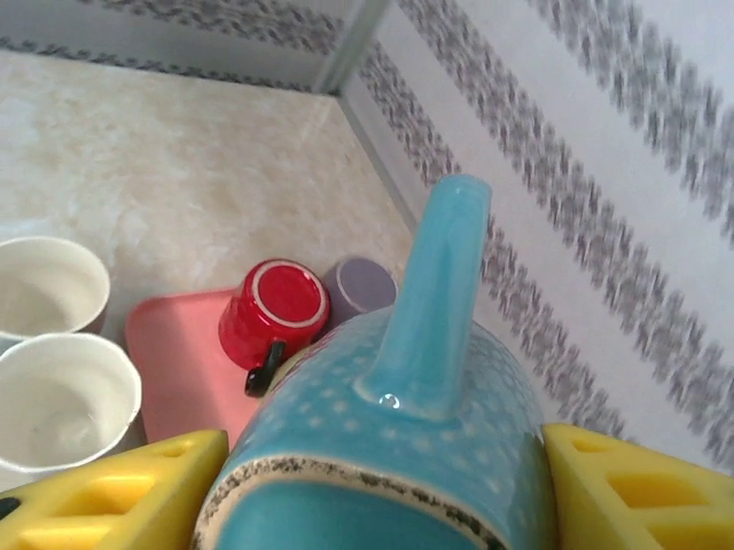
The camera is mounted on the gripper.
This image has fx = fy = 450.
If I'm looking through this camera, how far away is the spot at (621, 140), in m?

The camera is 0.487 m from the spot at (621, 140).

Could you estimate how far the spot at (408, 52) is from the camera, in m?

It's roughly 0.700 m from the lens.

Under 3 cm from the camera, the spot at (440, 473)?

no

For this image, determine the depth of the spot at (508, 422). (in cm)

Estimated at 8.1 cm.

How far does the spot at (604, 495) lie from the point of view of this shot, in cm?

The spot at (604, 495) sits about 6.6 cm away.

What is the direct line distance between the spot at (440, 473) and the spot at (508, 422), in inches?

Somewhere around 0.9 in.

